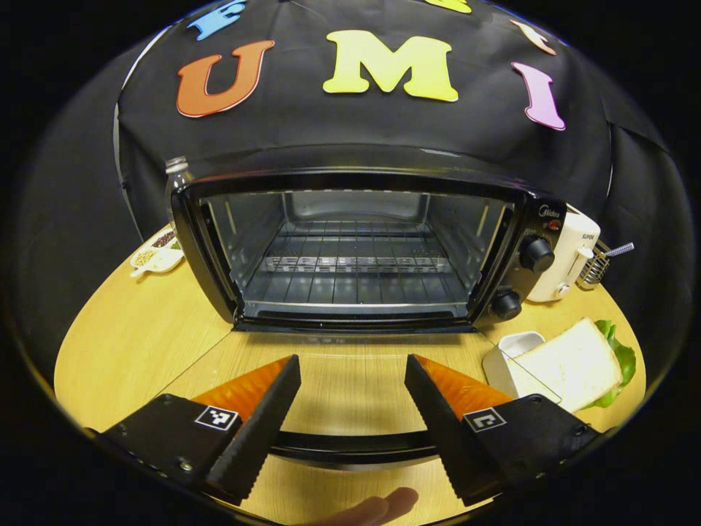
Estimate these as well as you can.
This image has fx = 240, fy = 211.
Seen from the camera, the small snack dish near (158, 252) lies further off than the white tray near (503, 365) by about 185 millimeters.
Seen from the camera, the black electric oven near (347, 248) lies further off than point (385, 386) by about 141 millimeters.
Seen from the camera, point (458, 147) lies further off than the bottle near (177, 172) by about 272 millimeters.
Seen from the camera, point (283, 280) lies further off than point (359, 386) by about 82 millimeters.
